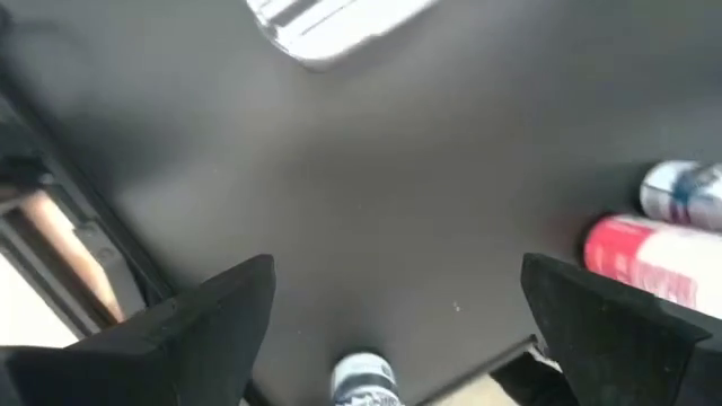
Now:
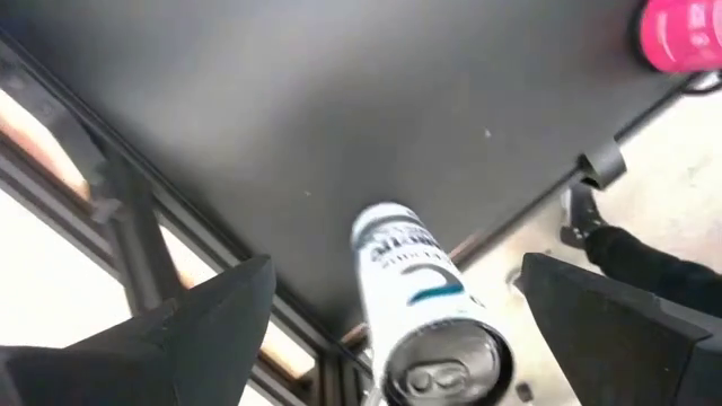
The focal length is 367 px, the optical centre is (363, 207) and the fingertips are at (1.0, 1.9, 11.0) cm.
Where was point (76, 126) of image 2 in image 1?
[126, 271]
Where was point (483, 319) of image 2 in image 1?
out of view
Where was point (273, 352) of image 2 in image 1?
out of view
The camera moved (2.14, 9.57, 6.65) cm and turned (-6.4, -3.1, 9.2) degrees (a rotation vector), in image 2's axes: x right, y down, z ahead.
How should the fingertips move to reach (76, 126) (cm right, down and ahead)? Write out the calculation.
Same point in image 1: (126, 271)
Lens distortion: small
Without the rotation = (126, 271) rotated by (6.4, 3.1, -9.2) degrees = (166, 262)
Shift in y = 262 - 126 = 136 px
Pixels from centre = 262 - 207 = 55 px
Depth = (focal length * move down - pixels from centre * move ahead) / shift = (367 * 9.57 - 55 * 6.65) / 136 = (3512.19 - 365.75) / 136 = 3146.44 / 136 = 23.1 cm
Right of the camera: about -18.4 cm
Down from the camera: about -5.1 cm
Offset = (right, down, depth) - fingertips = (-18.4, -5.1, 23.1) - (1.0, 1.9, 11.0) = (-19.4, -7.0, 12.1) cm
Between the fingers? no
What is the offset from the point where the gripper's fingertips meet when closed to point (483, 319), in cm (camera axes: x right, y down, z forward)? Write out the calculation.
Same point in image 1: out of view, so can't triangulate
Depth: about 14.6 cm
Right of the camera = (x - centre x) * depth / focal length = (483 - 363) * 14.6 / 367 = 4.8 cm
Down from the camera = (y - centre y) * depth / focal length = (319 - 207) * 14.6 / 367 = 4.5 cm
Offset = (right, down, depth) - fingertips = (4.8, 4.5, 14.6) - (1.0, 1.9, 11.0) = (3.8, 2.6, 3.6) cm
Between the fingers? no
